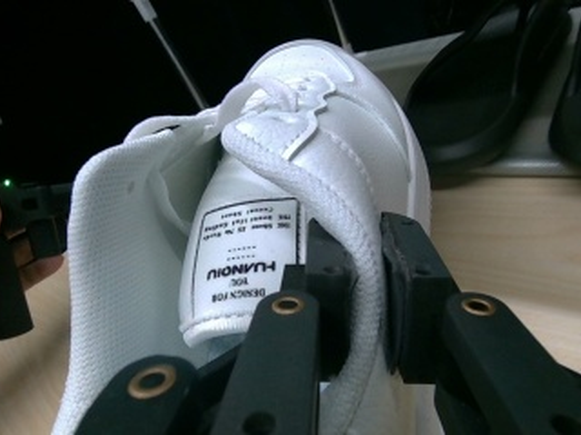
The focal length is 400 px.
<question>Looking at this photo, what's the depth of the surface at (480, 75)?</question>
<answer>Around 0.30 m</answer>
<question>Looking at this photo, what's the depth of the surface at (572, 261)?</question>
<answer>Around 0.19 m</answer>
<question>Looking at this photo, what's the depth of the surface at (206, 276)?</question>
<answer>Around 0.10 m</answer>
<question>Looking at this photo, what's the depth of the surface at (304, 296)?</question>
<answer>Around 0.07 m</answer>
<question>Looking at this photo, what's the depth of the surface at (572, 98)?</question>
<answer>Around 0.22 m</answer>
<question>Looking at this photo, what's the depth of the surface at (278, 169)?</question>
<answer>Around 0.10 m</answer>
